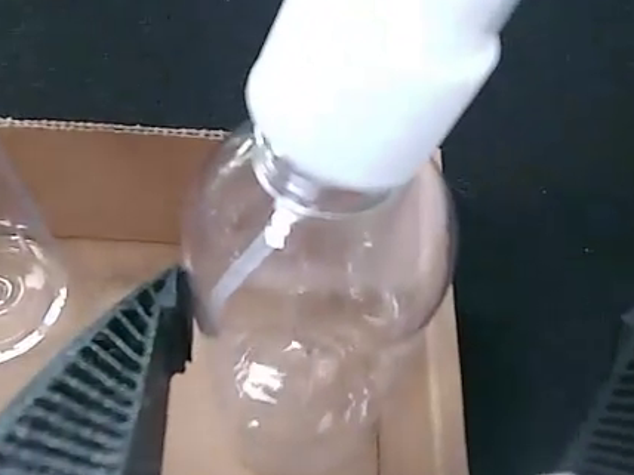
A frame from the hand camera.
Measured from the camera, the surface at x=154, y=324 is 0.108 metres away.
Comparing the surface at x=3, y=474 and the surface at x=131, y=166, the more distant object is the surface at x=131, y=166.
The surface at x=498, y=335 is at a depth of 0.186 metres.
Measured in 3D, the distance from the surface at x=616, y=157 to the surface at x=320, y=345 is 0.146 metres.
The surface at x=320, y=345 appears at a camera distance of 0.113 metres.
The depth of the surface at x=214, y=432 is 0.168 metres.
